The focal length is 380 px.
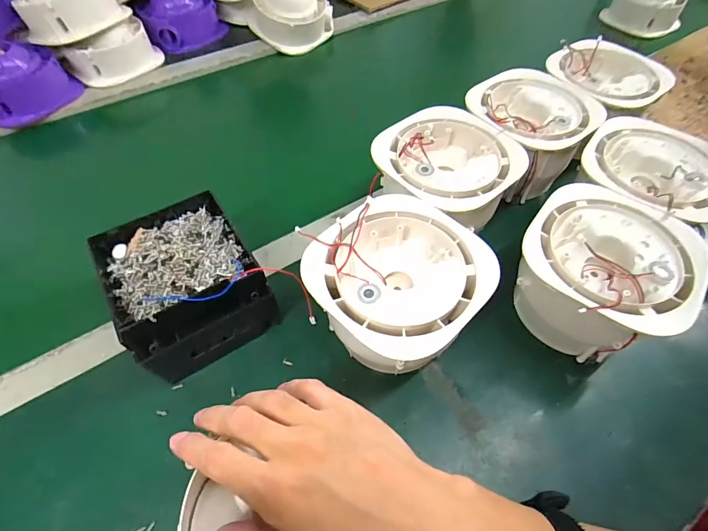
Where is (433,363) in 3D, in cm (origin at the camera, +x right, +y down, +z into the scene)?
(7.6, 9.4, 35.4)

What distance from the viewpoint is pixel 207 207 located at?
402 millimetres

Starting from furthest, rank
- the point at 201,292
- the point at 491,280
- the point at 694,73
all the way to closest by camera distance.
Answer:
the point at 694,73, the point at 201,292, the point at 491,280

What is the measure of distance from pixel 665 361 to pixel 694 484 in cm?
11.9

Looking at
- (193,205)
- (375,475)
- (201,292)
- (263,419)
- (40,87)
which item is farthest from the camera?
(40,87)

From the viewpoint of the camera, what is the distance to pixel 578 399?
13.55 inches

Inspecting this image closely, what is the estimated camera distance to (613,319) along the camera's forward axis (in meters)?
0.277

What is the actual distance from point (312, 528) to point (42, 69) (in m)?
0.737

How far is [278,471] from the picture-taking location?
190 millimetres

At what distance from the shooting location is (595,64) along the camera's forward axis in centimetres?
53.8

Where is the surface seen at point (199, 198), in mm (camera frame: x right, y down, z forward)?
(-157, -67, 399)

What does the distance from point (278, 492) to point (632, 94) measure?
0.586 meters

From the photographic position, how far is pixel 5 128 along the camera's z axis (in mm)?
571

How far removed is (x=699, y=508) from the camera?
28.0 cm

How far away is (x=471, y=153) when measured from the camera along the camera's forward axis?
42.0 centimetres

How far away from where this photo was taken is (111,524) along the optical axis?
0.294 meters

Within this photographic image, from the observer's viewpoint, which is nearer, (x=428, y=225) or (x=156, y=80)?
(x=428, y=225)

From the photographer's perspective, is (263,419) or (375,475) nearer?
(375,475)

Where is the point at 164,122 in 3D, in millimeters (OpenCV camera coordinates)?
(-391, -296, 819)

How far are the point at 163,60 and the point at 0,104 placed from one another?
9.84 inches

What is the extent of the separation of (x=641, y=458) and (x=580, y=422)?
54 mm

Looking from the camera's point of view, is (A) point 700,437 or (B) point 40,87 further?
(B) point 40,87

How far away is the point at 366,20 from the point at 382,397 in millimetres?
791
